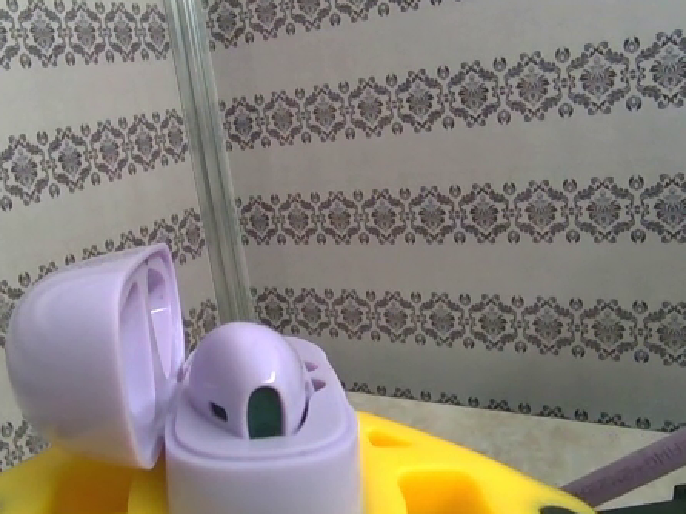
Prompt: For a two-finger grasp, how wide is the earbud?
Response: 1.3 cm

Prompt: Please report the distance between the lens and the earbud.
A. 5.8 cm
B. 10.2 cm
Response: A

